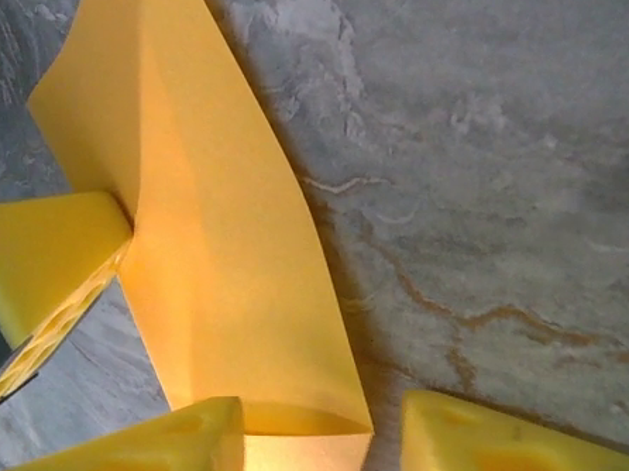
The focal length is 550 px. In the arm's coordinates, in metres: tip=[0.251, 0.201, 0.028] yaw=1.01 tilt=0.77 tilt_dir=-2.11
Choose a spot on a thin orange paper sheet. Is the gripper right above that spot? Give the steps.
Thin orange paper sheet: pixel (150, 117)
Spot straight below the gripper: (373, 376)
Error right in the picture ~ -0.059 m
Error up in the picture ~ 0.040 m
Picture right, in the arm's axes = (cos(yaw), sin(yaw)) = (cos(1.01), sin(1.01)) = (0.532, 0.847)
Picture up, in the arm's axes = (-sin(yaw), cos(yaw)) = (-0.847, 0.532)
Move = error right * picture right + error up * picture up = -0.059 * (0.532, 0.847) + 0.040 * (-0.847, 0.532) = (-0.065, -0.029) m
New position = tip + move = (0.251, 0.201) + (-0.065, -0.029) = (0.186, 0.172) m
Length of the move = sqrt((-0.065)**2 + (-0.029)**2) = 0.071 m
Lined up (within 0.02 m)? 0.071 >= 0.02, so no
